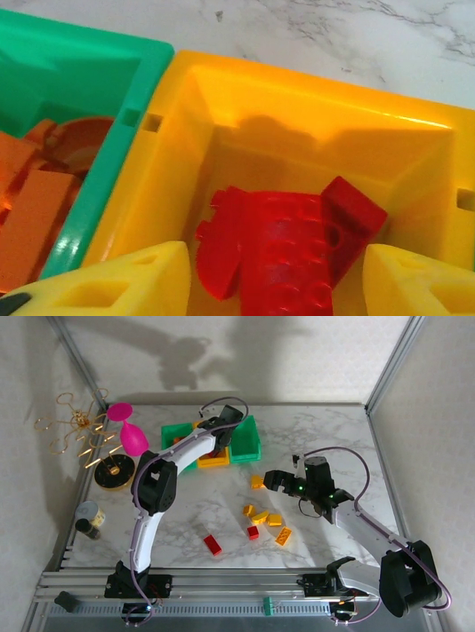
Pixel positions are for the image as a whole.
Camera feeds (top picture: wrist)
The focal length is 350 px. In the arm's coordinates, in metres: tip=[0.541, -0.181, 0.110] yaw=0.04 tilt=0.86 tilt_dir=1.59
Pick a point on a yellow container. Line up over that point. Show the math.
Yellow container: at (258, 92)
Going straight down, the gripper lands at: (274, 269)
Error right in the picture ≈ -0.007 m
Error up in the picture ≈ 0.064 m
Picture right, in the arm's axes = (cos(yaw), sin(yaw)) = (cos(0.04), sin(0.04)) = (0.999, 0.040)
Picture up, in the arm's axes = (-sin(yaw), cos(yaw)) = (-0.040, 0.999)
Move = error right × picture right + error up × picture up = -0.007 × (0.999, 0.040) + 0.064 × (-0.040, 0.999) = (-0.010, 0.064) m
Target = tip + move = (0.541, -0.181) + (-0.010, 0.064) = (0.531, -0.117) m
Length of the move = √((-0.010)² + 0.064²) = 0.065 m
Lined up to begin with (within 0.02 m)? 0.065 ≥ 0.02, so no
